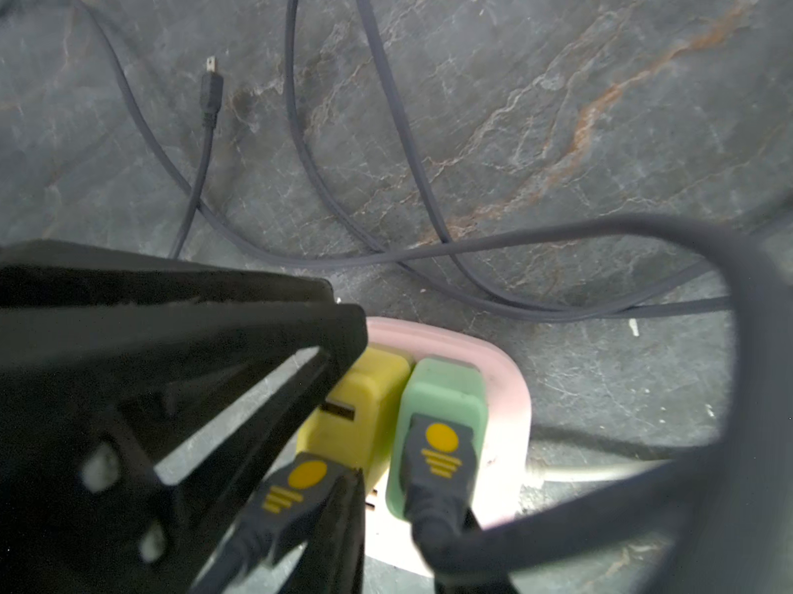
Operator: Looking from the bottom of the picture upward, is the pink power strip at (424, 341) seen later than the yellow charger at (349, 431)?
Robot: Yes
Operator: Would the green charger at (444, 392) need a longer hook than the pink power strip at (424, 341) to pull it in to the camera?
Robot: No
